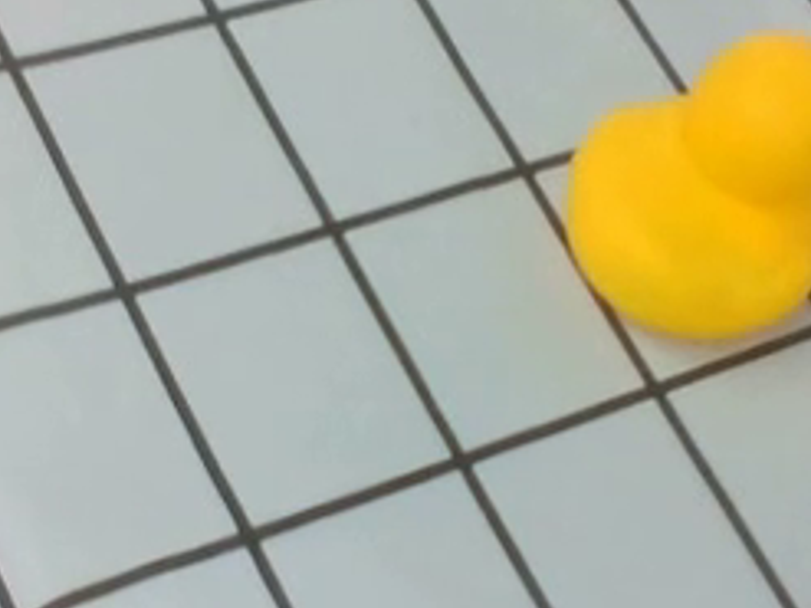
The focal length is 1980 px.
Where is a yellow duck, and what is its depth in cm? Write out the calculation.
Position in the image: (694, 192)
Edge pixels: (666, 330), (742, 41)
Span in pixels = sqrt((742 - 666)^2 + (330 - 41)^2) = 299 px
Real span: about 5.3 cm
Depth = focal length * real span / span in pixels = 1980 * 5.3 / 299 = 35.1 cm
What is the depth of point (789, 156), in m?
0.34
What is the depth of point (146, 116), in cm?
36.7
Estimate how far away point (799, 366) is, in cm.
37.3
